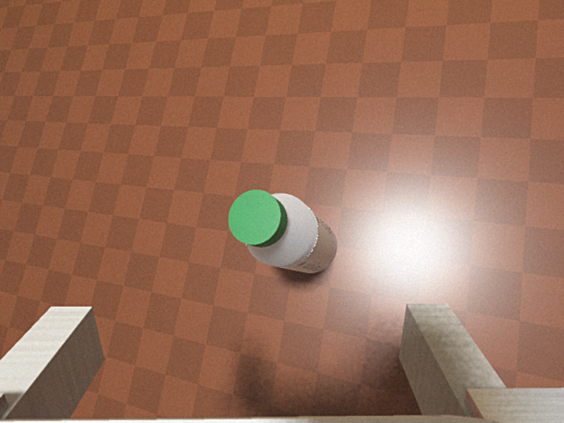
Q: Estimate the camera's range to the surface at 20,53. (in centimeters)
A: 49 cm
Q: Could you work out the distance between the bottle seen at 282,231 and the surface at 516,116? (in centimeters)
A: 22 cm
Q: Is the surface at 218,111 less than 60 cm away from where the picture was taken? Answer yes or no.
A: Yes
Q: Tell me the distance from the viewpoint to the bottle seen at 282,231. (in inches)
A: 8 in
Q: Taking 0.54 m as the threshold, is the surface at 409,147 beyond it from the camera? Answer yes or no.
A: No
